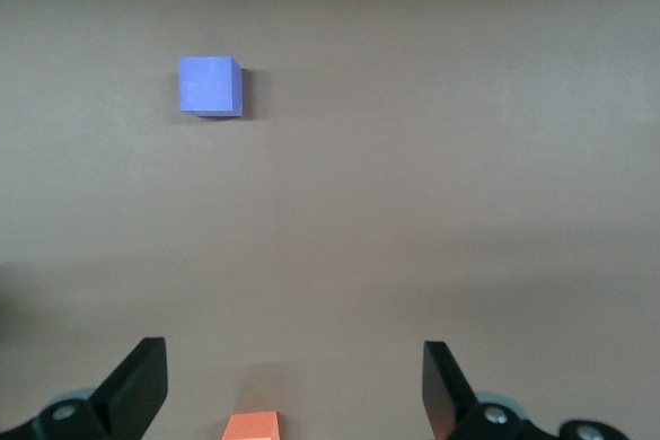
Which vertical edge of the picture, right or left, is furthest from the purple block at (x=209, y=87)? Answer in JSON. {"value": "right"}
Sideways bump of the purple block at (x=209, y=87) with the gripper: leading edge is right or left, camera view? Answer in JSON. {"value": "left"}
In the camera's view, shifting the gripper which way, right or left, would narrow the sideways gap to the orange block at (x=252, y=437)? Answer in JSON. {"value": "left"}
